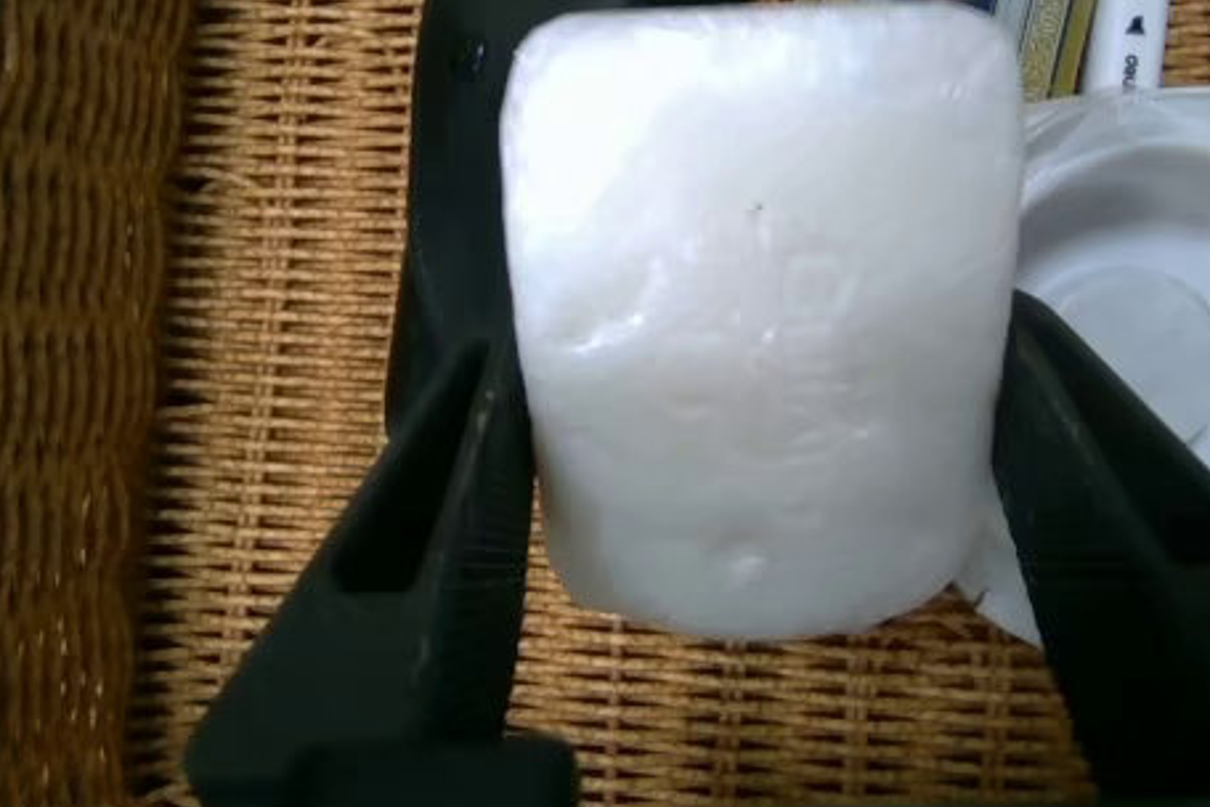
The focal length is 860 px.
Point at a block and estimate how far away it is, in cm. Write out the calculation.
Pixel: (762, 325)
Opposite edges: (757, 5), (775, 637)
Span in the image = √((775 − 757)² + (637 − 5)²) = 632 px
Physical span ≈ 7.9 cm
Distance from the camera = focal length × physical span / span in the image = 860 × 7.9 / 632 = 10.8 cm
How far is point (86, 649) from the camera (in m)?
0.19
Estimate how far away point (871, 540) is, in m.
0.11
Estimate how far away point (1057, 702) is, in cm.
18.5
